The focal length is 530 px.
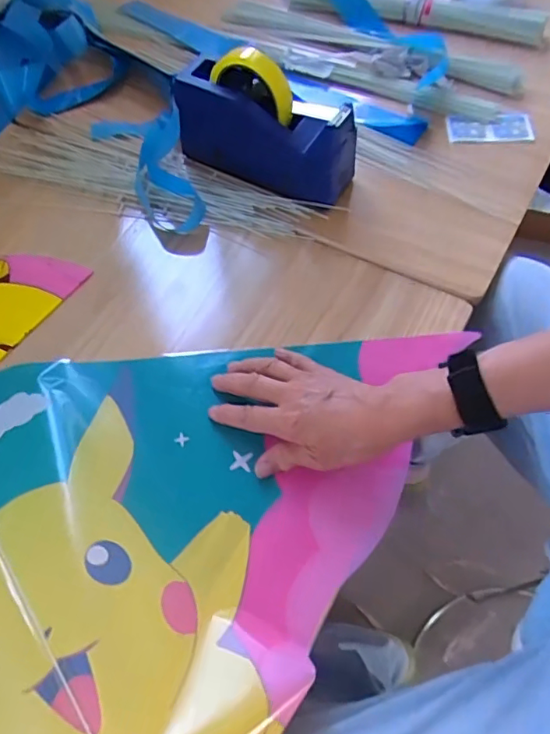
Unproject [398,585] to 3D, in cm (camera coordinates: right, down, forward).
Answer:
(21.6, 38.7, 92.8)

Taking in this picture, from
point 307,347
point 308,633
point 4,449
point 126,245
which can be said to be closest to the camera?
point 308,633

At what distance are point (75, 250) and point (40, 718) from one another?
45.2cm

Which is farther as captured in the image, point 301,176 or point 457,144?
point 457,144

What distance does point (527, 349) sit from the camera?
0.377 m

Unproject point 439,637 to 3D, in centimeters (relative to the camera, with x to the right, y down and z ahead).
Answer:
(26.4, 43.8, 84.6)

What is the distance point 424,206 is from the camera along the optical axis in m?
0.619

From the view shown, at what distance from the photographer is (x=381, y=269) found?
1.915 ft

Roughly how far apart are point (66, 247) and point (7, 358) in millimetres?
146

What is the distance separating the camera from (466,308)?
55.4 centimetres

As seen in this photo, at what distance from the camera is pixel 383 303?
1.849 feet

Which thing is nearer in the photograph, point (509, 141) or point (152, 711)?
point (152, 711)

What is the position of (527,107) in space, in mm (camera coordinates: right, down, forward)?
(308, -314, 690)

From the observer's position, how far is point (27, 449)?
459mm

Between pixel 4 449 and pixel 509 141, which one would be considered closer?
pixel 4 449

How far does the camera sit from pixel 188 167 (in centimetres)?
65.8

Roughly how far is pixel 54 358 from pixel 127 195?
222mm

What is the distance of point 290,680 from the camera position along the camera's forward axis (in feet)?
1.213

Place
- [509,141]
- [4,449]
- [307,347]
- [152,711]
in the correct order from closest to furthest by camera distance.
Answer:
[152,711] → [4,449] → [307,347] → [509,141]

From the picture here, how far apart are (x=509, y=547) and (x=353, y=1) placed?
869mm

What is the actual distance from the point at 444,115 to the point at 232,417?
0.482m

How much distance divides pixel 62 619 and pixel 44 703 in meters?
0.052

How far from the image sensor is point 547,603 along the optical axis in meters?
0.494
